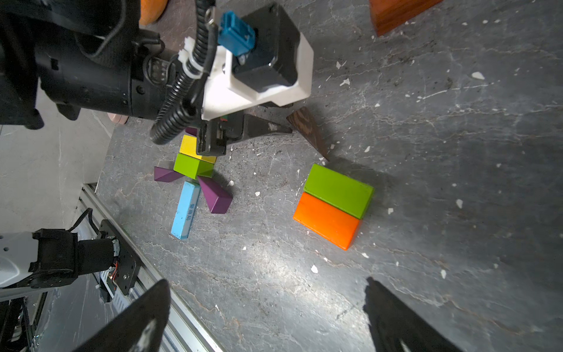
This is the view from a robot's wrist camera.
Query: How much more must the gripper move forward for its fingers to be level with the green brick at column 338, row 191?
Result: 0.101 m.
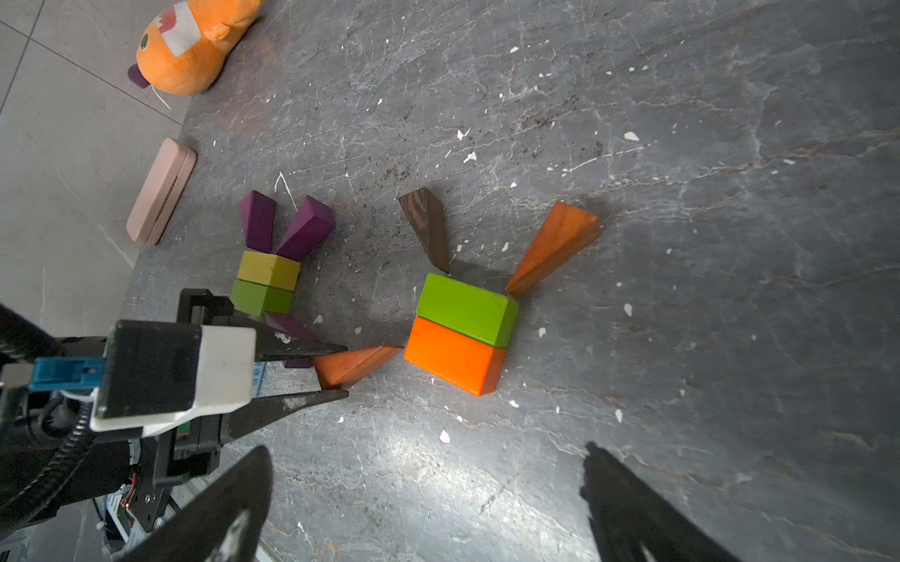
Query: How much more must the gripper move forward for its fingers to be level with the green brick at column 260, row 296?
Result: 0.205 m.
